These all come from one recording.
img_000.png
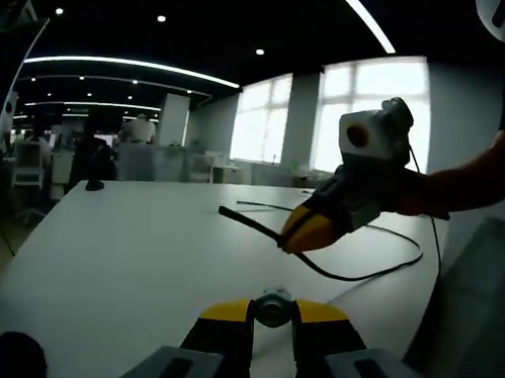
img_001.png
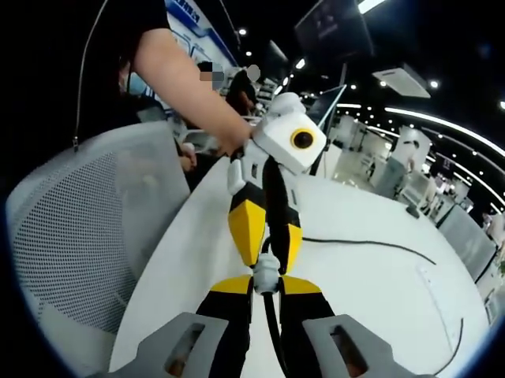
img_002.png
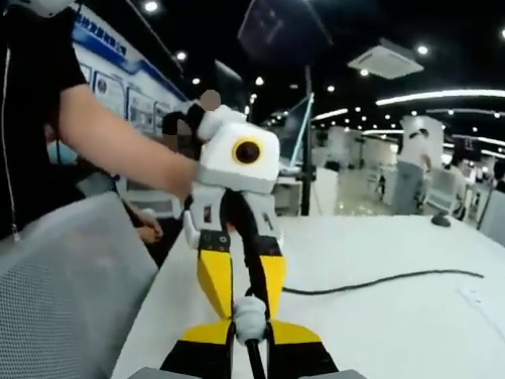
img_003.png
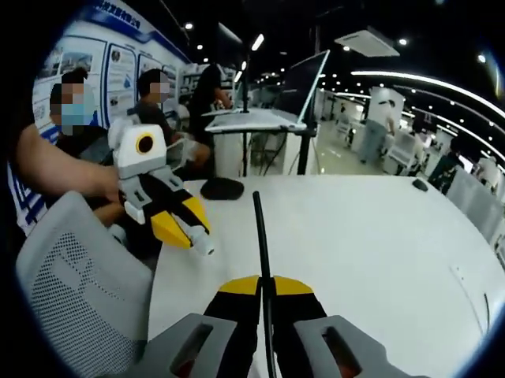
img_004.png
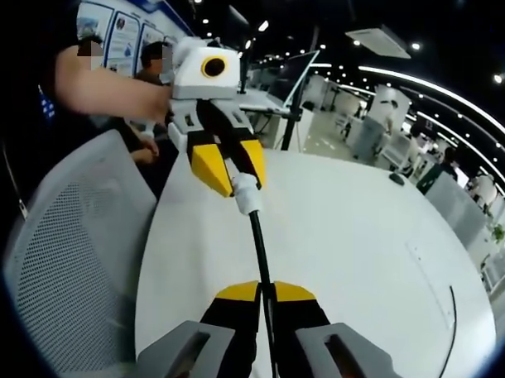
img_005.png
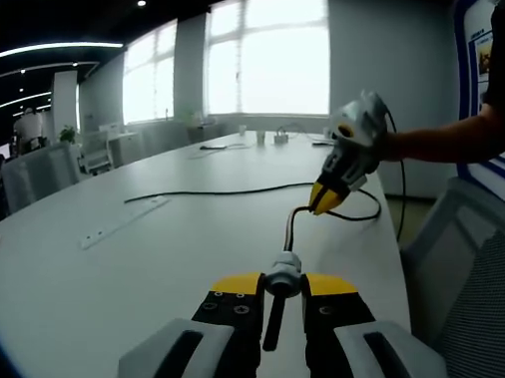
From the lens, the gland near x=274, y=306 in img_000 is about 0.11 metres away.
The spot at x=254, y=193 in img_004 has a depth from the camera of 0.13 metres.
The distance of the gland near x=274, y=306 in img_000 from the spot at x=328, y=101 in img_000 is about 3.43 metres.
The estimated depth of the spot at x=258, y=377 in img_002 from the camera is 0.08 metres.
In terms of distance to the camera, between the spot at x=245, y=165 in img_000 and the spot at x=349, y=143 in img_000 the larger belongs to the spot at x=245, y=165 in img_000.
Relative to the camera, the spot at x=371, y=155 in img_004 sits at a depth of 2.89 metres.
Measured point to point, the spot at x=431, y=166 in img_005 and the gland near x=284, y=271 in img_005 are 2.68 metres apart.
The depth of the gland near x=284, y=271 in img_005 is 0.12 metres.
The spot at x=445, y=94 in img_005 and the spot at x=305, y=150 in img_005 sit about 1.98 metres from each other.
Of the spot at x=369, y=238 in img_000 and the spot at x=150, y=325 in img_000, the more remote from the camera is the spot at x=369, y=238 in img_000.
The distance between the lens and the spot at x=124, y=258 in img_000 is 0.28 metres.
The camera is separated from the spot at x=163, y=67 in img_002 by 3.02 metres.
